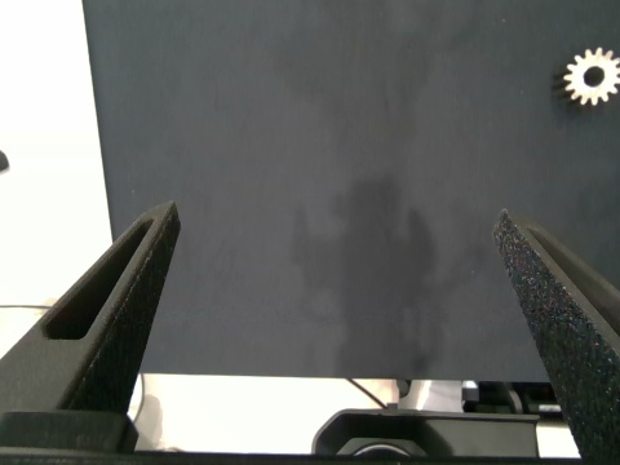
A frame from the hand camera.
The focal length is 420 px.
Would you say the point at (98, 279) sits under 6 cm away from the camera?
Nope
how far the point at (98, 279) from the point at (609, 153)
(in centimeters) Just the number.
41.1
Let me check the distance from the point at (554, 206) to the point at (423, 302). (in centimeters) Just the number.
14.4
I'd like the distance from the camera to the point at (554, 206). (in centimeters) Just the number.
37.0
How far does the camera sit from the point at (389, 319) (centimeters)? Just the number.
40.5
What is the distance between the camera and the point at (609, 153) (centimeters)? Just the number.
35.9
